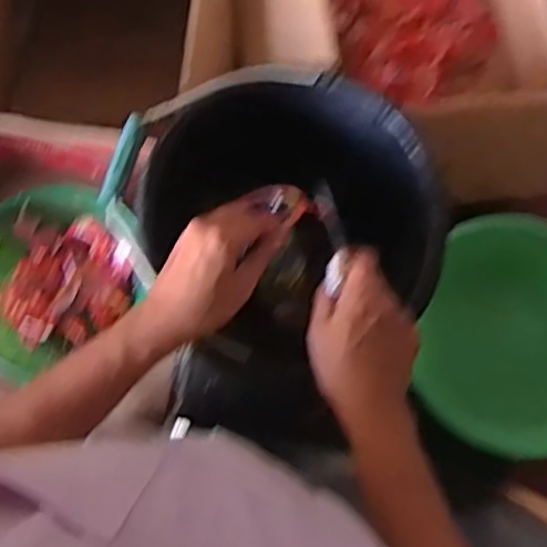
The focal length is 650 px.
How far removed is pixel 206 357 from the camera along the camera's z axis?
778mm

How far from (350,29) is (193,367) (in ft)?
1.53

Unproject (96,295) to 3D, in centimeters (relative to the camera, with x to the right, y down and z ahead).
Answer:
(-20.7, 2.4, 75.3)

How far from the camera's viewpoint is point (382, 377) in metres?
0.51

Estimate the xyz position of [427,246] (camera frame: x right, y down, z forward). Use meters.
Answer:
(0.132, -0.027, 0.588)

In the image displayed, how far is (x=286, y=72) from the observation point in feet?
1.96

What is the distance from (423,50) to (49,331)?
1.878 ft

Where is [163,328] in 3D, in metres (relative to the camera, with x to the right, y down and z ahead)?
(-0.081, 0.039, 0.480)

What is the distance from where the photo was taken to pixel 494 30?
84.6cm

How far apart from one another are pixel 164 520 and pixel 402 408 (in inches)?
9.50

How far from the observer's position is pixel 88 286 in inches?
29.57

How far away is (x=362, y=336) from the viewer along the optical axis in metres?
0.51

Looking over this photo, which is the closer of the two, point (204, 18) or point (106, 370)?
point (106, 370)

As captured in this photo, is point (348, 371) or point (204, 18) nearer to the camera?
point (348, 371)

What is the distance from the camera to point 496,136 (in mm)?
728

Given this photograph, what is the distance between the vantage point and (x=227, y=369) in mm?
791

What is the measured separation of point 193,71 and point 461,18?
0.37m

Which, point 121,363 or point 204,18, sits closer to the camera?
point 121,363

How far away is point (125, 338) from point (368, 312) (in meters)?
0.18

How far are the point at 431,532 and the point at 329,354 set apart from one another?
5.16 inches

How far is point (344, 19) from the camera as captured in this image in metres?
0.82
